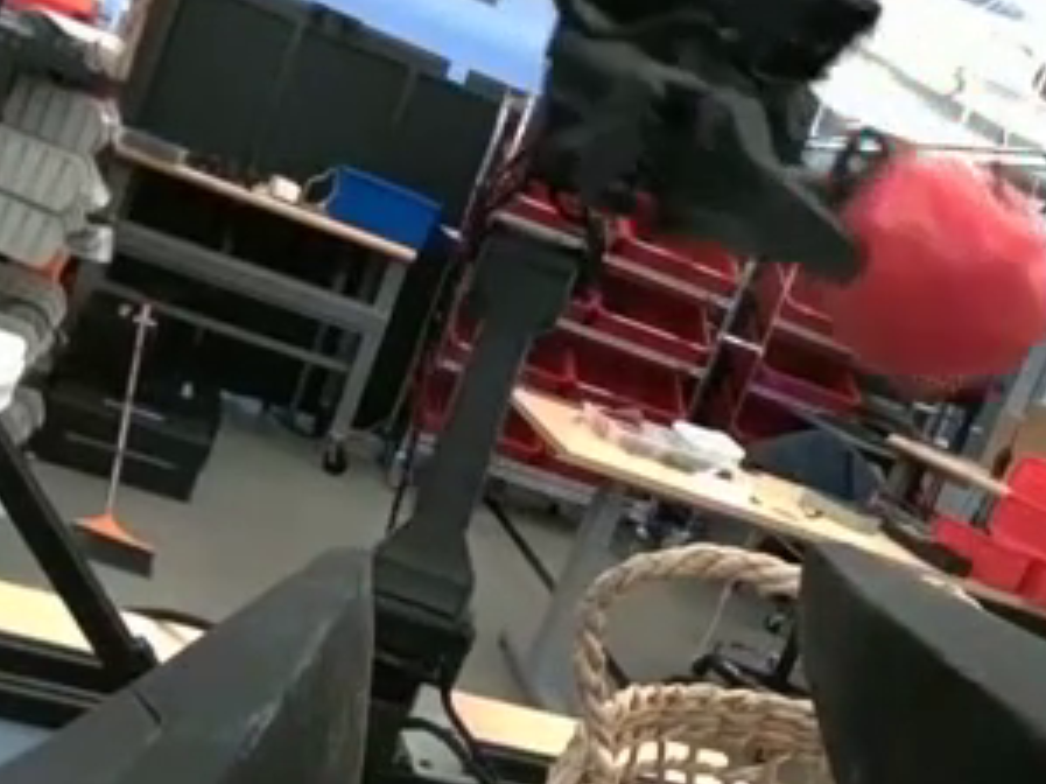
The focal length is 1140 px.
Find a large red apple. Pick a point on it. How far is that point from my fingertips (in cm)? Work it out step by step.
Where the fingertips would meet: pixel (583, 587), depth ≈ 10.9 cm
Large red apple: pixel (942, 267), depth ≈ 38.0 cm
Forward = object depth - fingertip depth = 38.0 - 10.9 = 27.1 cm
Right of the fingertips ≈ 14.7 cm
Down from the fingertips ≈ -6.1 cm
Straight-line distance = √(forward² + right² + down²) = √(27.1² + 14.7² + (-6.1)²) = 31.4 cm
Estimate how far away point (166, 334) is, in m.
3.852
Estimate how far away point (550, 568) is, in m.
4.056
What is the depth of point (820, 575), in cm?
10.1
